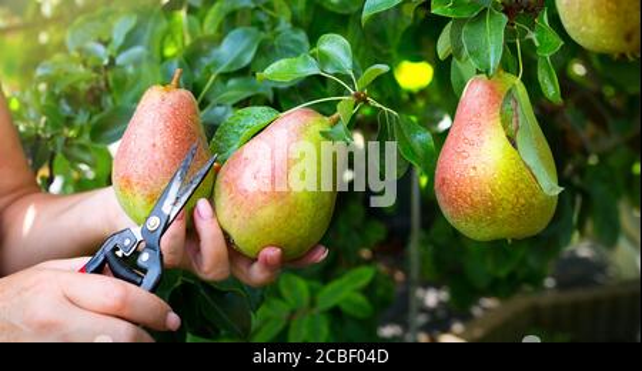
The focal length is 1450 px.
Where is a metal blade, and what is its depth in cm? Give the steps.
Location: (171, 191)
Edges: (154, 223), (197, 143)
Size in the image = sqrt((197 - 154)^2 + (223 - 143)^2) = 91 px
Physical size: about 5.6 cm
Depth = focal length * physical size / size in the image = 1450 * 5.6 / 91 = 89.2 cm
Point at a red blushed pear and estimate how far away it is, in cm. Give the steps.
Location: (491, 170)
Edges: (471, 80), (505, 237)
Size in the image = sqrt((505 - 471)^2 + (237 - 80)^2) = 161 px
Physical size: about 9.9 cm
Depth = focal length * physical size / size in the image = 1450 * 9.9 / 161 = 89.2 cm
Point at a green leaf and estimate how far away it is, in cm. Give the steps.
Location: (532, 140)
Edges: (511, 76), (551, 194)
Size in the image = sqrt((551 - 511)^2 + (194 - 76)^2) = 125 px
Physical size: about 7.6 cm
Depth = focal length * physical size / size in the image = 1450 * 7.6 / 125 = 88.2 cm
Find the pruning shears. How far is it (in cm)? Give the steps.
Location: (149, 233)
Edges: (116, 276), (213, 156)
Size in the image = sqrt((213 - 116)^2 + (276 - 156)^2) = 154 px
Physical size: about 9.5 cm
Depth = focal length * physical size / size in the image = 1450 * 9.5 / 154 = 89.4 cm
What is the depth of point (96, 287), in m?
0.87
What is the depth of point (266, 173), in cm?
90.0
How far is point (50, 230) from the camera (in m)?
1.10
